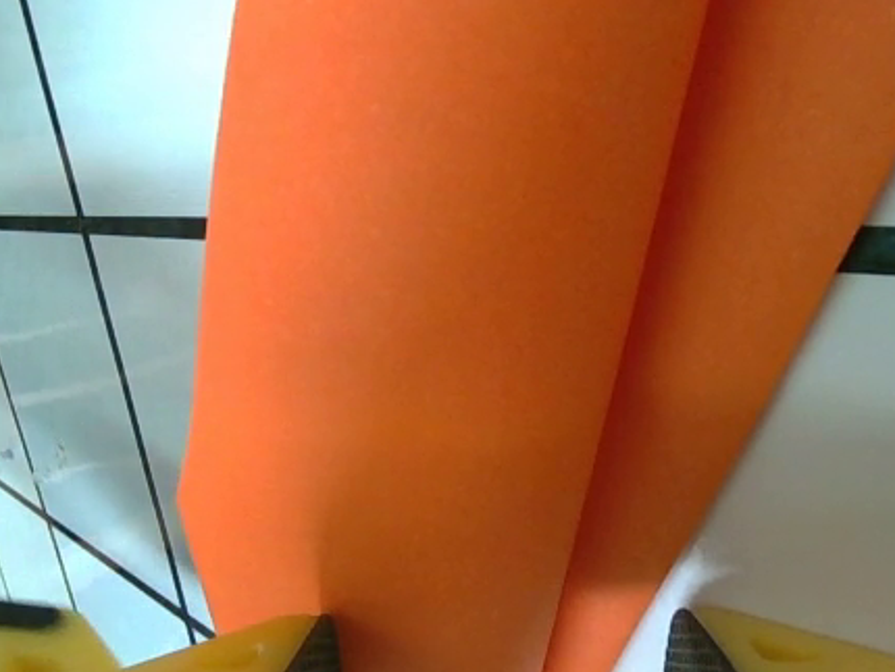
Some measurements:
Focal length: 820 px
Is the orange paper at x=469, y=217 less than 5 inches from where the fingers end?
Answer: yep
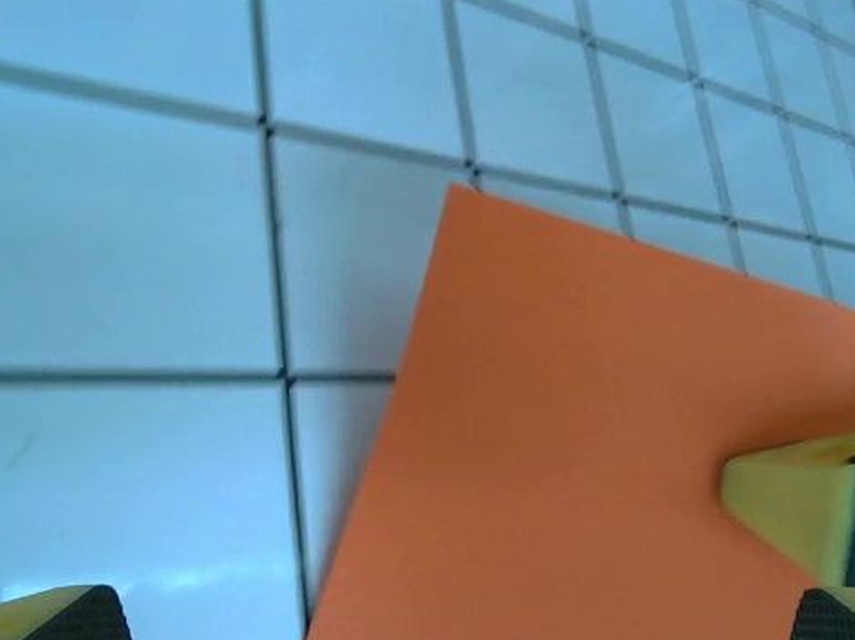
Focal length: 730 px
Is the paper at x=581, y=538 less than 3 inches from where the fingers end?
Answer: nope
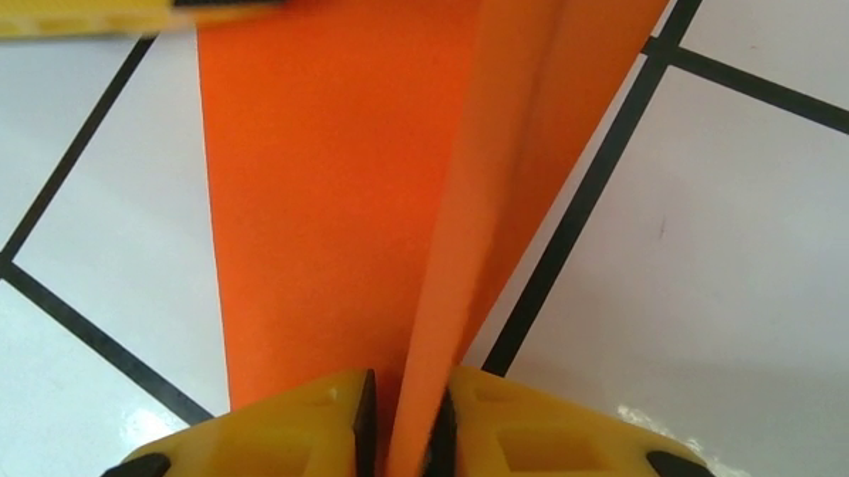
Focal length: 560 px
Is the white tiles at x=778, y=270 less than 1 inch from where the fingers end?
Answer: nope
